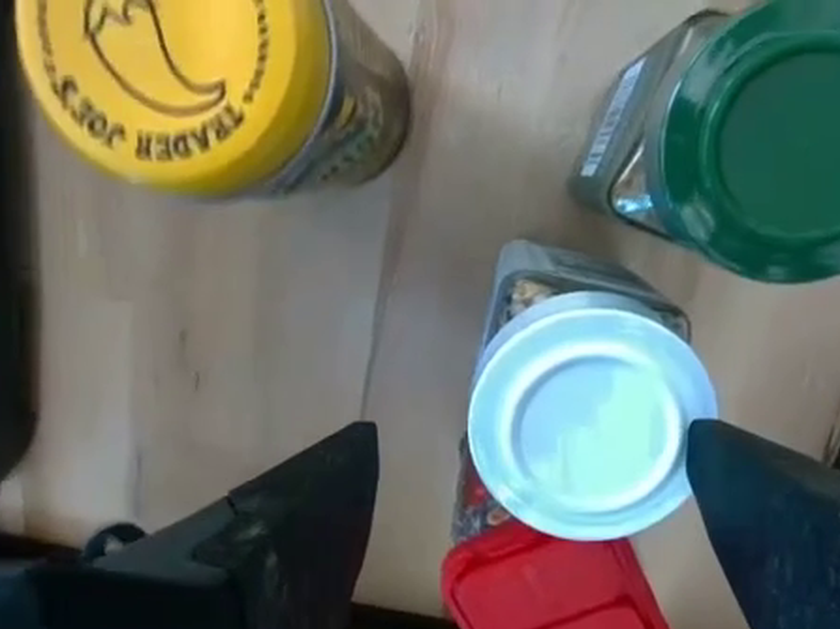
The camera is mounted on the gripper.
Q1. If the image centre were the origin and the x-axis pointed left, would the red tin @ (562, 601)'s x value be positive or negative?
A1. negative

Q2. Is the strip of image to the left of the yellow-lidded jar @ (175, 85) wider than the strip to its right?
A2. no

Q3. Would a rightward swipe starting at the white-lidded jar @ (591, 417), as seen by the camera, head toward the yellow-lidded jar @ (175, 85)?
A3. no

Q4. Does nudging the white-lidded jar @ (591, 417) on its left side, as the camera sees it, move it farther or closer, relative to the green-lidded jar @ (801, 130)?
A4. closer

